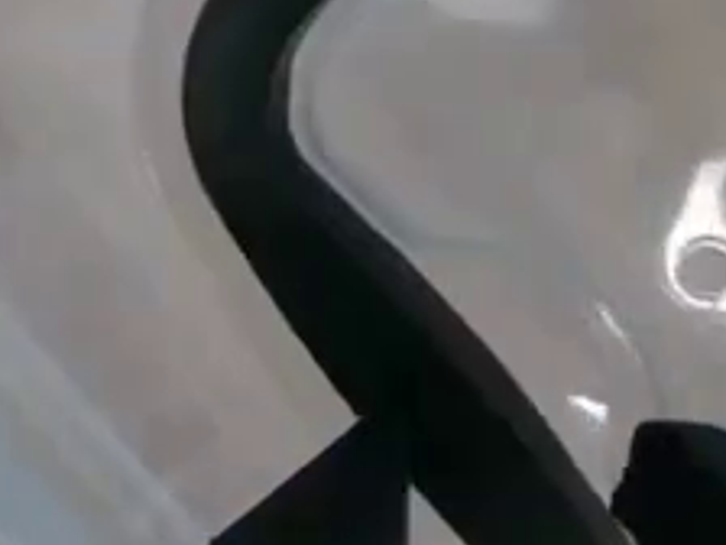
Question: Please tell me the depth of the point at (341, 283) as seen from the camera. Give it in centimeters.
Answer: roughly 10.9 centimeters

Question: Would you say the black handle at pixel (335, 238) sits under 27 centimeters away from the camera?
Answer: yep

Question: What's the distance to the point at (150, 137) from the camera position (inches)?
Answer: roughly 11.0 inches

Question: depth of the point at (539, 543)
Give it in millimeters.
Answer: roughly 110 millimeters

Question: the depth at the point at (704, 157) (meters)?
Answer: roughly 0.239 meters

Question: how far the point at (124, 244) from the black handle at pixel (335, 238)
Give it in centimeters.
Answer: roughly 19.5 centimeters

